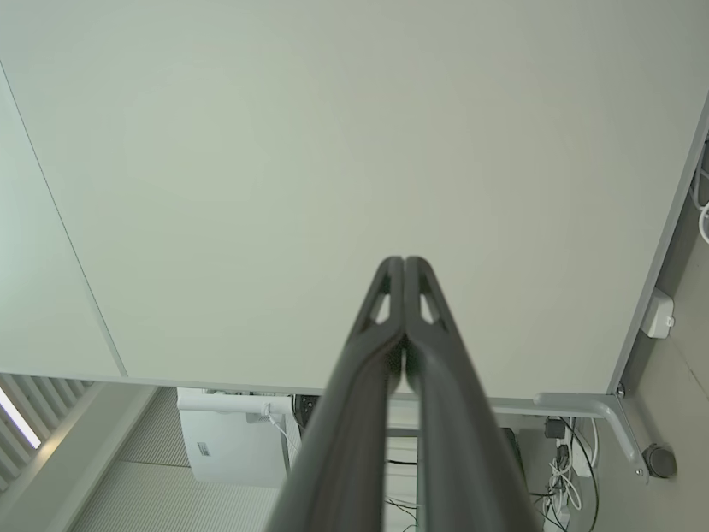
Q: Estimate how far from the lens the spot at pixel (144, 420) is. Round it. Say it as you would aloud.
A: Three hundred sixteen centimetres
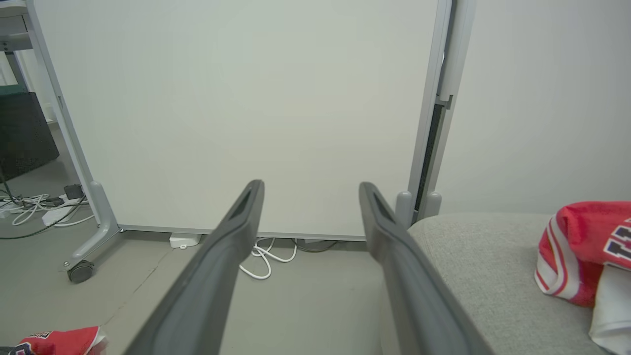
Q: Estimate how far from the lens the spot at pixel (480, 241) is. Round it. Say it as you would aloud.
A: Thirty-one centimetres
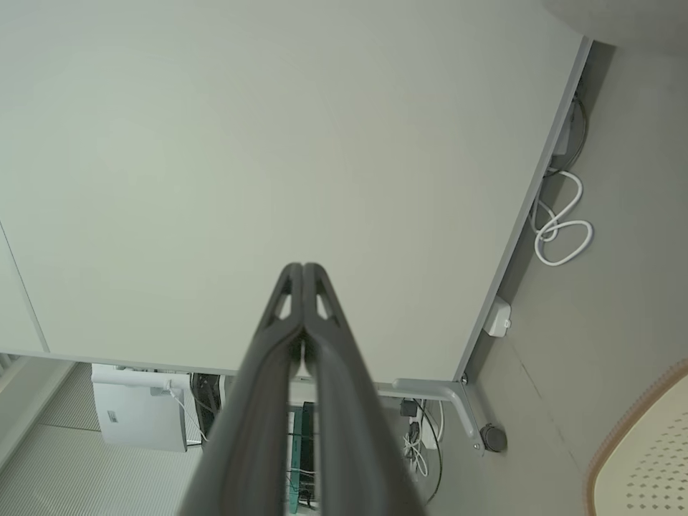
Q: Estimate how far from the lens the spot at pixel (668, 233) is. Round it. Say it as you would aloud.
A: Fifty-four centimetres
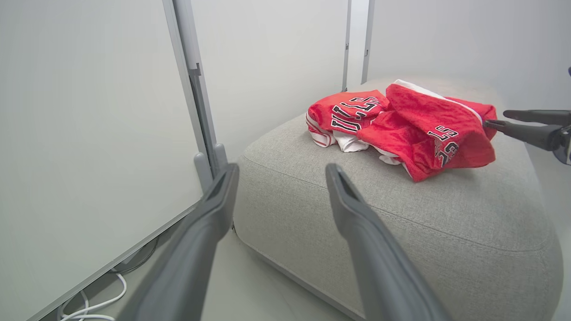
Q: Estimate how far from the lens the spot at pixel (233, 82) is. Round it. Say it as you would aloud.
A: Seventy-five centimetres
